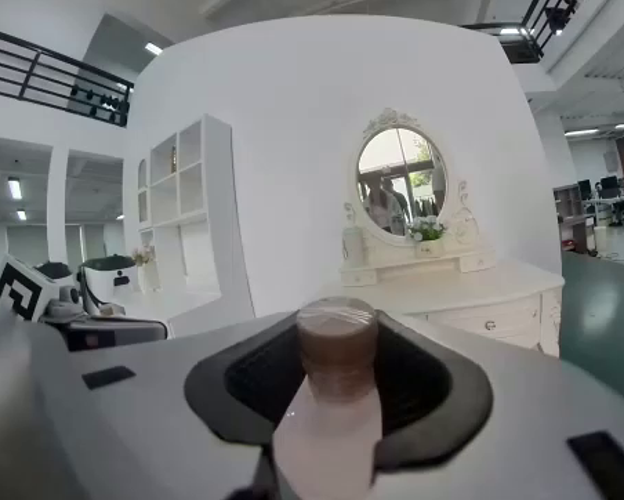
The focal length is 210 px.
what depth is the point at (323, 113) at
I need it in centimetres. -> 100 cm, roughly.
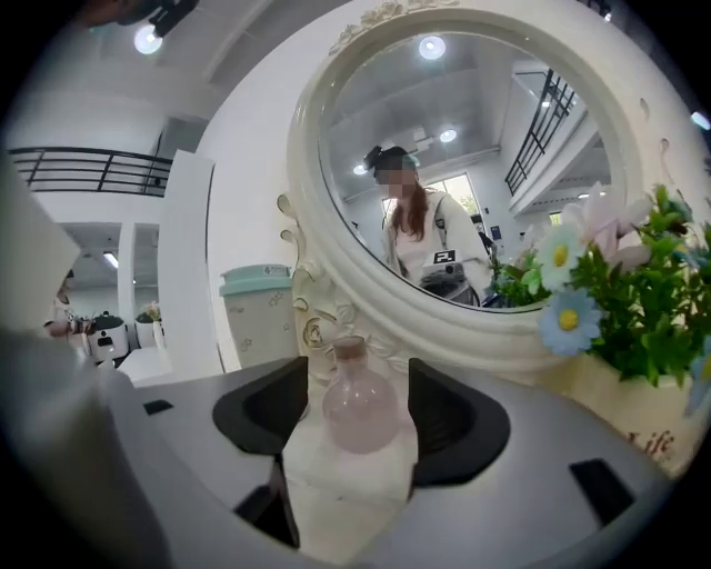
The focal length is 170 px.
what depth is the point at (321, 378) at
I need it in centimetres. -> 21 cm, roughly.
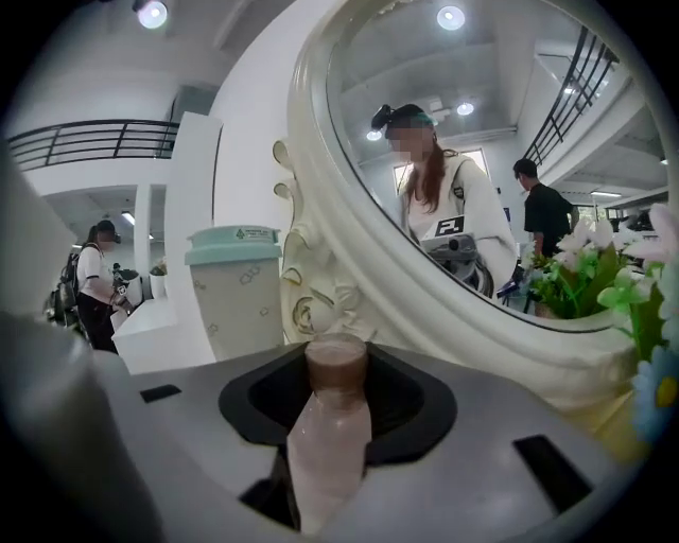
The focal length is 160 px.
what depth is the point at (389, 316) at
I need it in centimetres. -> 12 cm, roughly.
